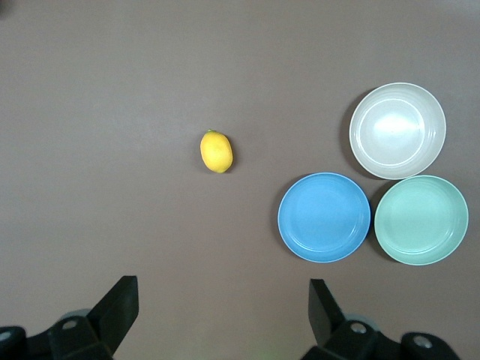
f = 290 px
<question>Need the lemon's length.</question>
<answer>~8.9 centimeters</answer>
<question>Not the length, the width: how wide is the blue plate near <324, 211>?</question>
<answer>~19.6 centimeters</answer>
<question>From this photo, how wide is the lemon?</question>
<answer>~6.2 centimeters</answer>
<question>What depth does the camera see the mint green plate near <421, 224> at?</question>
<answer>~63.0 centimeters</answer>
